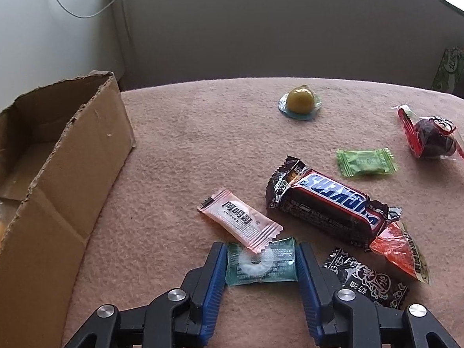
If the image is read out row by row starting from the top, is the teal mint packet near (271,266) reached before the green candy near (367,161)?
no
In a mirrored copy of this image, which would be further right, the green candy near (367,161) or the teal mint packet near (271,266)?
the teal mint packet
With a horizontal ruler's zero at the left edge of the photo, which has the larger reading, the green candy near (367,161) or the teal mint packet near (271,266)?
the green candy
